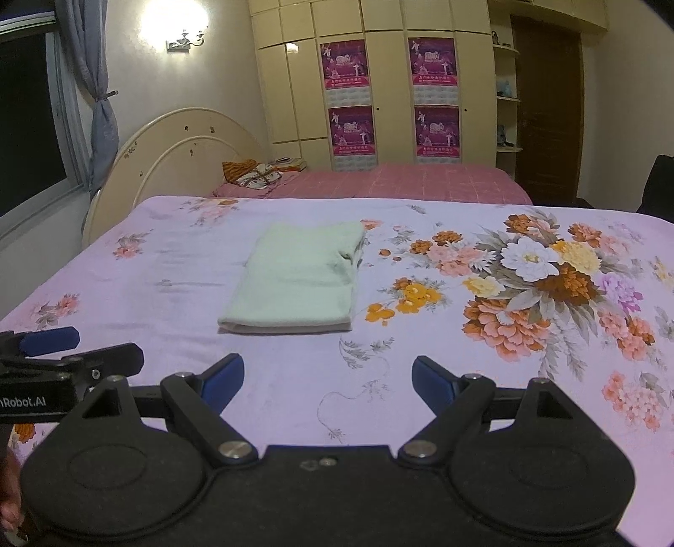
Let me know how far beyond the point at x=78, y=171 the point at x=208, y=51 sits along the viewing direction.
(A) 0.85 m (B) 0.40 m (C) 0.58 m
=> C
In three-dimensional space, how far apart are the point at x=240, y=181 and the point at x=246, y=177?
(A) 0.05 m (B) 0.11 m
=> A
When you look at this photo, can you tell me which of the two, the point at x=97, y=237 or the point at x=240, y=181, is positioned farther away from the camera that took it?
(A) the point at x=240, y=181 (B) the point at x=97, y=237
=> A
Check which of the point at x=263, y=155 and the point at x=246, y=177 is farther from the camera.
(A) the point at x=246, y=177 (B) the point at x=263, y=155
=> B
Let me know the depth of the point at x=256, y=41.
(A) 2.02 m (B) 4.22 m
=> A
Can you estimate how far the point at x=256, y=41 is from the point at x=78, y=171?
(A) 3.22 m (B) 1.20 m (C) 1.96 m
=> C
